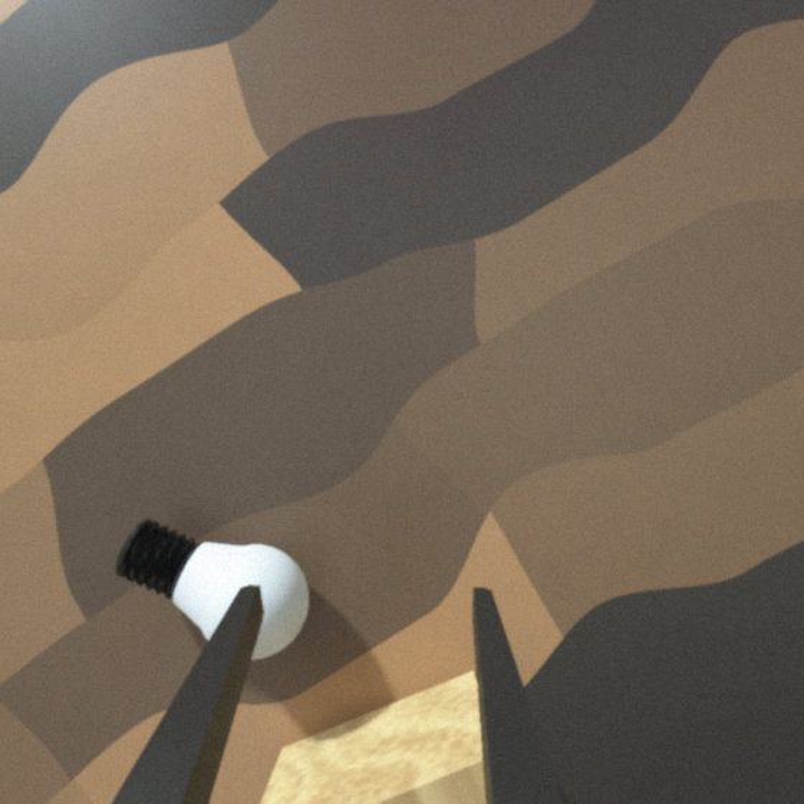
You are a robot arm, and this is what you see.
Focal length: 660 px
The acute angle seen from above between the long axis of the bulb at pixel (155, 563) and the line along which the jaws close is 24 deg.
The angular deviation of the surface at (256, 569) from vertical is 42 deg.
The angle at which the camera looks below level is 87 deg.
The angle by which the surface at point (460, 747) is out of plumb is 0 deg.
